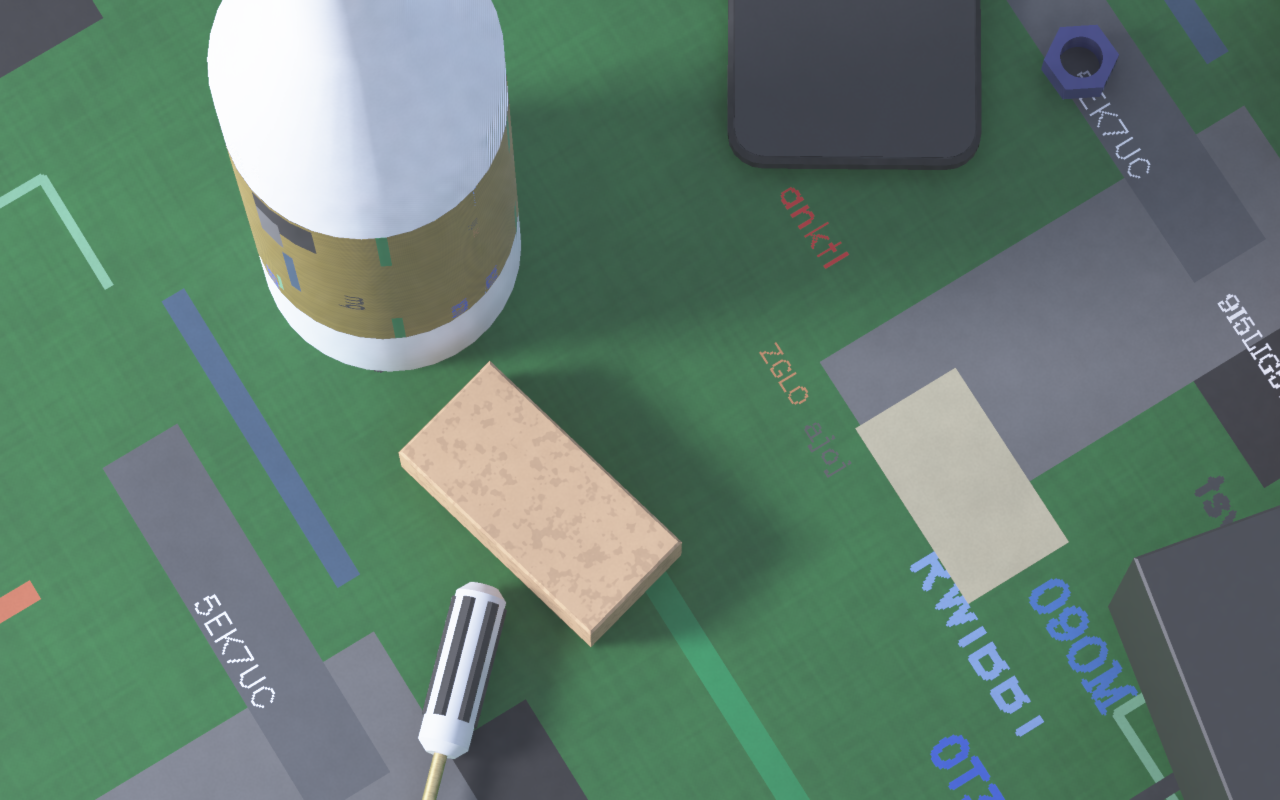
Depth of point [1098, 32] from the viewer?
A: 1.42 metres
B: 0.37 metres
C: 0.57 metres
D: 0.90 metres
A
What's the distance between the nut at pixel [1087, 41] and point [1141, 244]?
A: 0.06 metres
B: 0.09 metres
A
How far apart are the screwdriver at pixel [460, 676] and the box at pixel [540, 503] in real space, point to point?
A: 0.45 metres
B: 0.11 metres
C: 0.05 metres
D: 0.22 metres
C
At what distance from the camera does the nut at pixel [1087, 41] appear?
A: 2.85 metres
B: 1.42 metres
B
